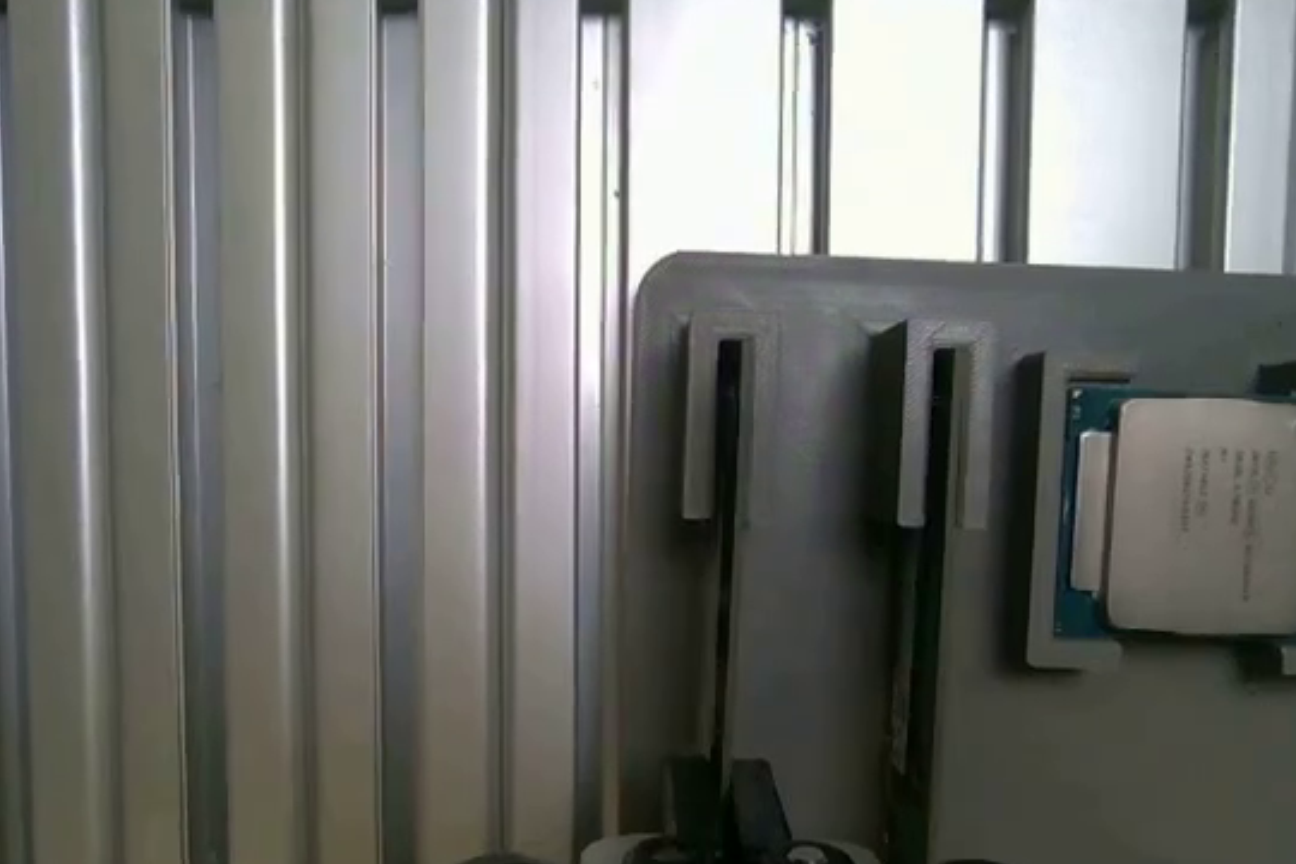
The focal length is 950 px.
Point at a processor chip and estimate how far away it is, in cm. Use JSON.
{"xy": [1218, 476], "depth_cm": 16.5}
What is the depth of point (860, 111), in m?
0.184
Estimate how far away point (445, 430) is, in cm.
18.7
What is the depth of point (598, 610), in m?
0.188
